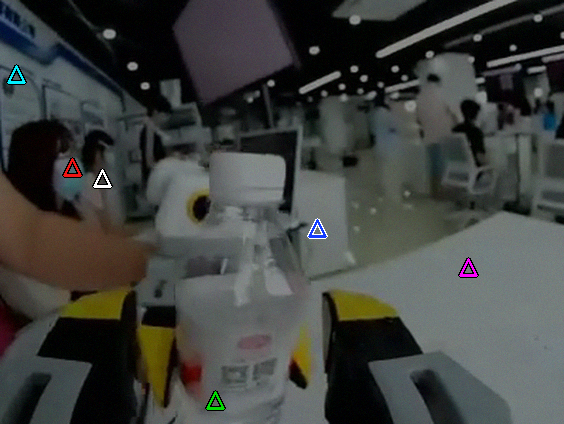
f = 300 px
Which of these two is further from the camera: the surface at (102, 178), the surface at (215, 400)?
It's the surface at (102, 178).
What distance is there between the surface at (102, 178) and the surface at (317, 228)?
That's roughly 150.4cm.
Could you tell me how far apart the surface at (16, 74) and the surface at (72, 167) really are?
About 182.7cm, straight-line.
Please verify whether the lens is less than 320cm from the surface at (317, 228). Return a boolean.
True
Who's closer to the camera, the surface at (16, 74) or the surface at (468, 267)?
The surface at (468, 267), by the look of it.
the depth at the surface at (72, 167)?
It's roughly 62.0cm from the lens.
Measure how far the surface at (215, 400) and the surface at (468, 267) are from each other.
Roughly 73.2cm in a straight line.
